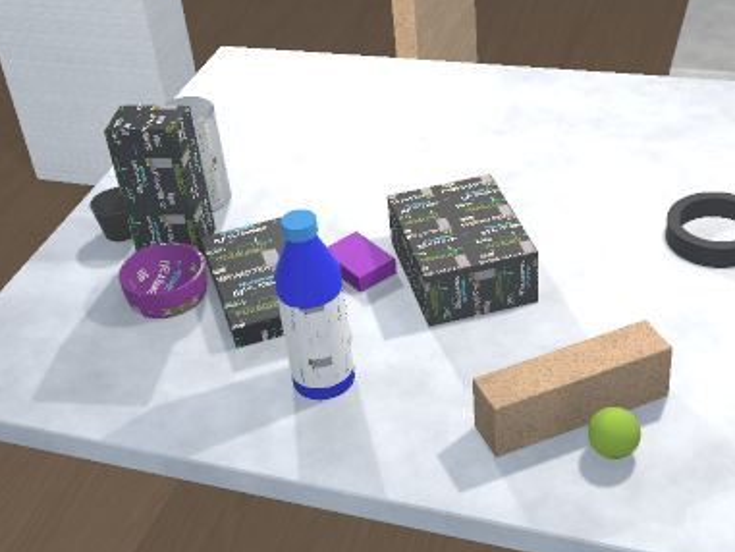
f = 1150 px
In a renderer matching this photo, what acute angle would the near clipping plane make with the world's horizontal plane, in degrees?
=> About 52 degrees
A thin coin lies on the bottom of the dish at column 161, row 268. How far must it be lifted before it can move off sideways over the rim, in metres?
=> About 0.031 m
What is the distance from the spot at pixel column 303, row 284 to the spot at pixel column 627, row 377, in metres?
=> About 0.285 m
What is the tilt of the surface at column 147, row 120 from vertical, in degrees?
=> About 89 degrees
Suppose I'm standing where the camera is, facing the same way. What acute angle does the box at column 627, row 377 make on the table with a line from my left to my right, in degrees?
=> About 21 degrees
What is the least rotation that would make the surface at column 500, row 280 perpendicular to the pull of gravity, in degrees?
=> About 90 degrees
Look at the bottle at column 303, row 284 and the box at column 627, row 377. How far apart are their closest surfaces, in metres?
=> About 0.125 m
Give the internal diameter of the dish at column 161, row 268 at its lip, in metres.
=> About 0.082 m
